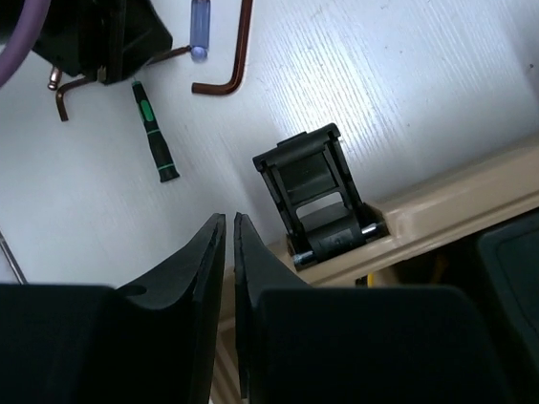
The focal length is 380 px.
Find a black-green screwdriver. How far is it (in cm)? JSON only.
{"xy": [160, 148], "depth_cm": 35.3}
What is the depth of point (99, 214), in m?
0.38
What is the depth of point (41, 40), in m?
0.23
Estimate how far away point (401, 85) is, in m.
0.34
